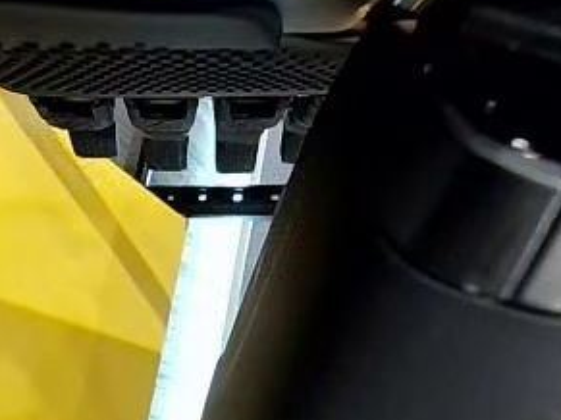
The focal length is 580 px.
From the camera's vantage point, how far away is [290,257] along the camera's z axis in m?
0.07

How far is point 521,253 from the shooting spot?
55 millimetres

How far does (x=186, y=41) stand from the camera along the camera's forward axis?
63 millimetres

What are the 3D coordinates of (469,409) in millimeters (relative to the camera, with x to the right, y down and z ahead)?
(19, 20, 63)

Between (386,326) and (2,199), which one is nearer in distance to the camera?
(386,326)

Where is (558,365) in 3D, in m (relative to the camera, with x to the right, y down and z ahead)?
(0.026, 0.015, 0.060)

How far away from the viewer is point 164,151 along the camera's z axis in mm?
171

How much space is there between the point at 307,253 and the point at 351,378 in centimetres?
1.4

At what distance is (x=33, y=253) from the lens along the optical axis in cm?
54.3

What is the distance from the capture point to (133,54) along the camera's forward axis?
72mm

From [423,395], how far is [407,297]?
11 millimetres

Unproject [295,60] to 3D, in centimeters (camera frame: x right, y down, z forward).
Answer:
(0.2, -1.8, 7.1)

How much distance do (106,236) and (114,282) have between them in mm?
54

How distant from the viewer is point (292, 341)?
6.7cm

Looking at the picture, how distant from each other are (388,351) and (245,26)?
0.119ft

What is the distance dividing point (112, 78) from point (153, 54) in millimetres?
15

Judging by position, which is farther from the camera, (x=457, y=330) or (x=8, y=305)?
(x=8, y=305)

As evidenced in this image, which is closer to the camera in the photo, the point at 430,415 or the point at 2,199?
the point at 430,415

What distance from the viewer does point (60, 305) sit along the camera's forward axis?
1.875ft

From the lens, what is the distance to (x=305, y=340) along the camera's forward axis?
0.215ft
